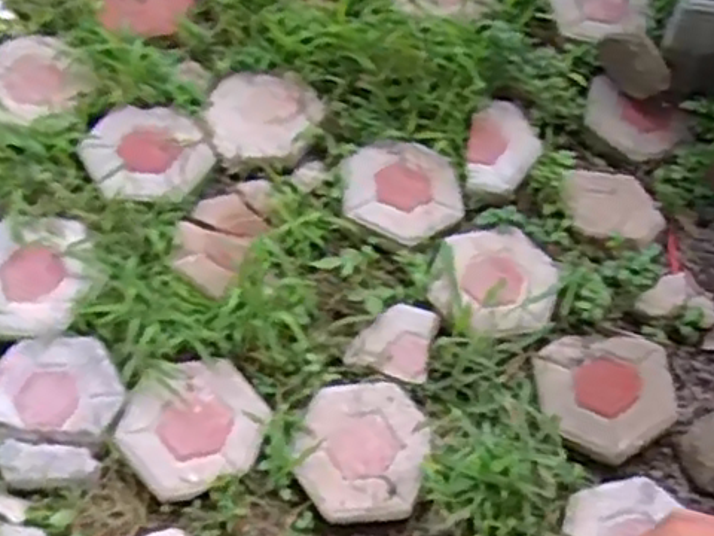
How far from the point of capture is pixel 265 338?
4.761 ft

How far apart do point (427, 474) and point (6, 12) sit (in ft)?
3.539

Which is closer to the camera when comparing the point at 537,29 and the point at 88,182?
the point at 88,182

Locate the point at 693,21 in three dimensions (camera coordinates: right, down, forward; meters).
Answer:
(0.572, -0.417, 1.619)

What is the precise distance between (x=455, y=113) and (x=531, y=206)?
0.208 meters

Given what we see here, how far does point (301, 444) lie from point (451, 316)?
0.985 feet

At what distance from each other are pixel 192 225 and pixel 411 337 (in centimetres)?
39.0

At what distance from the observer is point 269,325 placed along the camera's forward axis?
57.30 inches

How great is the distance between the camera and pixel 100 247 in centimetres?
150.8

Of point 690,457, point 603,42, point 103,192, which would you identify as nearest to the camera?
point 690,457

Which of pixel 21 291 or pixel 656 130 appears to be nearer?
pixel 21 291

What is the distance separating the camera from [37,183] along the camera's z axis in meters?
1.531

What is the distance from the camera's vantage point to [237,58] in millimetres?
1673

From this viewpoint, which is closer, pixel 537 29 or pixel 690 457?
pixel 690 457

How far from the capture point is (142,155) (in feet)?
5.273

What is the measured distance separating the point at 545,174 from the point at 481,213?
4.83 inches

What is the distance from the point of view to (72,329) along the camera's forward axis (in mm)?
1455

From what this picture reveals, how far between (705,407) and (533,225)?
1.293 feet

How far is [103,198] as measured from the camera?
5.089ft

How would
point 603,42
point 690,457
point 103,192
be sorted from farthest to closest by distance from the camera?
1. point 603,42
2. point 103,192
3. point 690,457

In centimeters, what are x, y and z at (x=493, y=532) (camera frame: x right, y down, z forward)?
(18.9, 36.6, 131.5)

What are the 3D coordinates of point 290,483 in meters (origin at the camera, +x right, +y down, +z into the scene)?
(-0.094, 0.309, 1.377)

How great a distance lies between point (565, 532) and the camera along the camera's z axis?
1.312m
